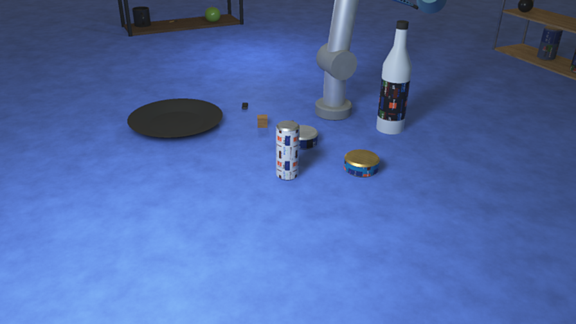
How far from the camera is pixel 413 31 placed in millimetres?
2355

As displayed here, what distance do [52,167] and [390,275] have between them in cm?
84.1

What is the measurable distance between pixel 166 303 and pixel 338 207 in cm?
42.4

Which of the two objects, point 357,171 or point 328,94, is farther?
point 328,94

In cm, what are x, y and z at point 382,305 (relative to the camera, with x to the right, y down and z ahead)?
(15.9, 24.0, 86.1)

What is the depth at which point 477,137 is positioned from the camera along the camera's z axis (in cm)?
141.1

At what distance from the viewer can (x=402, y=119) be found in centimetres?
141.0

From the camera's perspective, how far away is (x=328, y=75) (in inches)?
57.38

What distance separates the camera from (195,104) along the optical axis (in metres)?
1.550

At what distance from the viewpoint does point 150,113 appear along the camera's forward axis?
1501 millimetres

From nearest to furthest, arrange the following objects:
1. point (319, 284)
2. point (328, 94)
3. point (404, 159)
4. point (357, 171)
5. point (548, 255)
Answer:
point (319, 284), point (548, 255), point (357, 171), point (404, 159), point (328, 94)

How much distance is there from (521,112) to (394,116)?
1.496ft

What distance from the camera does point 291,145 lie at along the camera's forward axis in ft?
3.792

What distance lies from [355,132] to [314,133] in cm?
14.7

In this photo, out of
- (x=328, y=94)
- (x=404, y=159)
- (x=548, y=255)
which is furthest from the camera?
(x=328, y=94)

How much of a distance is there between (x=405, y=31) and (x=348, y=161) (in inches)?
14.78

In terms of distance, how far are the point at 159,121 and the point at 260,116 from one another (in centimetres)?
29.3

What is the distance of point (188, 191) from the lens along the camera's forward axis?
1.159m

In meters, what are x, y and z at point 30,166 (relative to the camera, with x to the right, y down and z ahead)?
(-0.625, 0.010, 1.248)

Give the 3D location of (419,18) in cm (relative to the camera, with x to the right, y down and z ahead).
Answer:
(65.6, -71.7, 256.6)

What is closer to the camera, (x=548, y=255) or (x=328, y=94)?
(x=548, y=255)

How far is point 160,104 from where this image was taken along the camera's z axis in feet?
5.057

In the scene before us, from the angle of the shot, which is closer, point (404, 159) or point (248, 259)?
point (248, 259)
